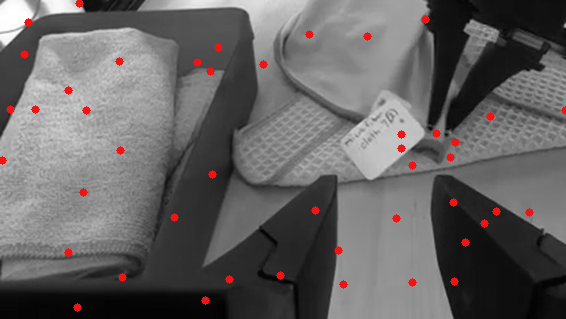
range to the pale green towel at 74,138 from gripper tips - 9.4 inches.
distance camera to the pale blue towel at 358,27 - 15.8 inches.
